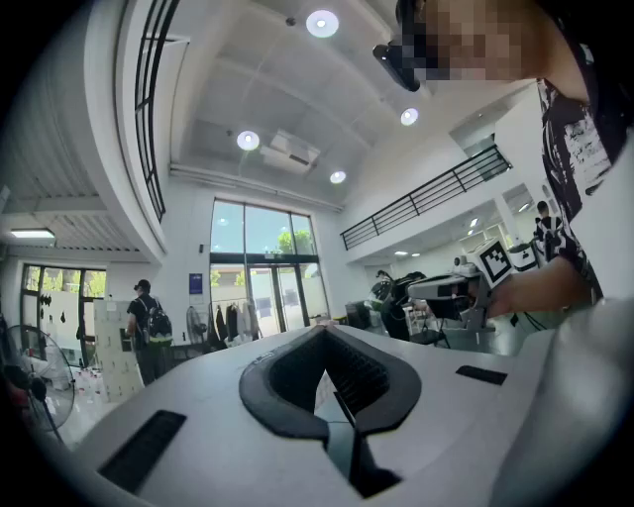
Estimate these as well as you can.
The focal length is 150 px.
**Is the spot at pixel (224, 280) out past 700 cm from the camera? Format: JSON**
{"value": false}

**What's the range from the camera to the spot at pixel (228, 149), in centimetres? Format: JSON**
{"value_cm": 374.4}

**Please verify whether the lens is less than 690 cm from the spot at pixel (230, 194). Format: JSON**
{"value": true}

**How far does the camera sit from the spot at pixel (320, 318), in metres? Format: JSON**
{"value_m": 4.459}

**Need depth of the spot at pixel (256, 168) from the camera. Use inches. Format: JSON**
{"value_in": 183.2}

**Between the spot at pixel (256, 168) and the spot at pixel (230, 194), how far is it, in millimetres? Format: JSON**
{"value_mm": 1396}

